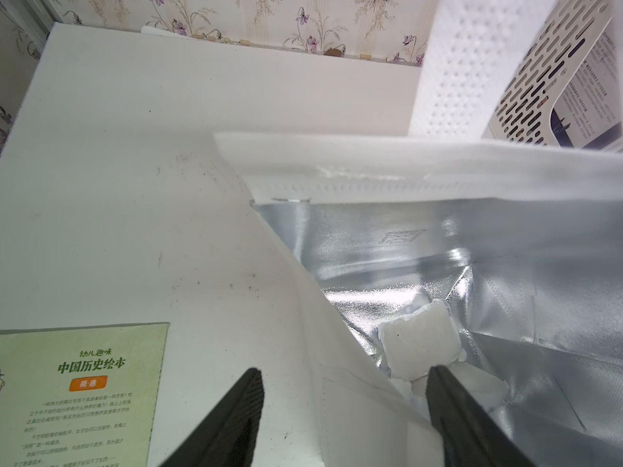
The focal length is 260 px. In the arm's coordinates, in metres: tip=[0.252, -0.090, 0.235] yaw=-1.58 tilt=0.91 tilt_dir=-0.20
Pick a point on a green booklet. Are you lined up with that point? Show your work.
Green booklet: pixel (68, 393)
Spot straight below the gripper: (300, 362)
Gap right in the picture ~ -0.217 m
Gap up in the picture ~ -0.023 m
Picture right, in the arm's axes = (cos(yaw), sin(yaw)) = (cos(-1.58), sin(-1.58)) = (-0.009, -1.000)
Picture up, in the arm's axes = (-sin(yaw), cos(yaw)) = (1.000, -0.009)
Move = gap right * picture right + gap up * picture up = -0.217 * (-0.009, -1.000) + (-0.023) * (1.000, -0.009) = (-0.021, 0.217) m
New position = tip + move = (0.252, -0.090) + (-0.021, 0.217) = (0.231, 0.127) m
Distance to move = sqrt((-0.021)**2 + 0.217**2) = 0.218 m
Lined up (within 0.02 m)? 0.218 >= 0.02, so no
